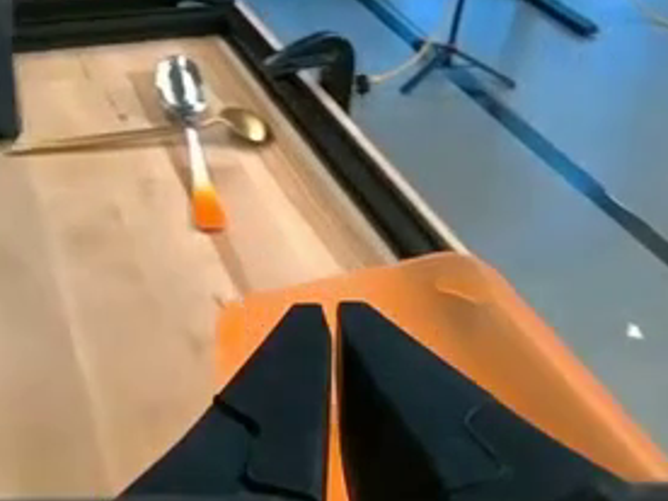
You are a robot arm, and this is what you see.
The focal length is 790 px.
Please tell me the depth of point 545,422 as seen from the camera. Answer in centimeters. I'd say 32.7 cm.
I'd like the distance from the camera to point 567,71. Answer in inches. I'd say 109.4 in.
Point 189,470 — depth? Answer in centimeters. I'd estimate 6.2 cm.
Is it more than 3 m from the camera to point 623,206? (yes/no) No.
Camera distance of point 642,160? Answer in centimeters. I'd say 235.3 cm.
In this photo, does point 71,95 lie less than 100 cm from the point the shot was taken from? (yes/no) Yes.
